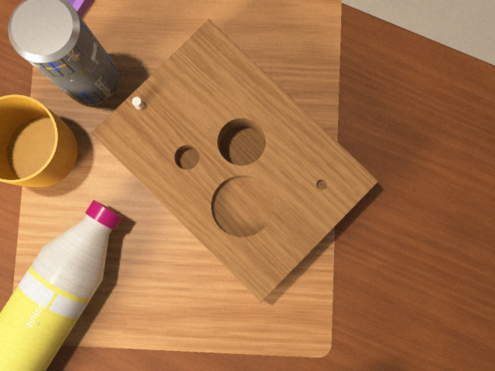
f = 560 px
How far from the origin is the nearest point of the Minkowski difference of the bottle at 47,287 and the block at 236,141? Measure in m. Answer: 0.033
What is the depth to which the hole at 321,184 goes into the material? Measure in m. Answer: 0.005
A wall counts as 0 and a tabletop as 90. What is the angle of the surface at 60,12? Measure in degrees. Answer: 90
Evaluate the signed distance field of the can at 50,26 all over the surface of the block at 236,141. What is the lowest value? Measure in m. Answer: 0.024
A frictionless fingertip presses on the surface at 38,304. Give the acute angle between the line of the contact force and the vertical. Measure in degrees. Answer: 2
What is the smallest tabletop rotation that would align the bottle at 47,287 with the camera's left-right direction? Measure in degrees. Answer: 59
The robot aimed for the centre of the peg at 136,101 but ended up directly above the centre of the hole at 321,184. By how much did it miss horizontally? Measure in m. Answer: 0.176
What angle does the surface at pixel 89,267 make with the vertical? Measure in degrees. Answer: 41
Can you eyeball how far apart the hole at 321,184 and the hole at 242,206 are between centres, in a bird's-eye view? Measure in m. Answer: 0.072
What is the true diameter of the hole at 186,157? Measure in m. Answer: 0.022
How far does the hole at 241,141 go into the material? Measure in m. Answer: 0.034
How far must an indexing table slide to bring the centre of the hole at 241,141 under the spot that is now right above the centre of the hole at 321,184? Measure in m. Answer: 0.080
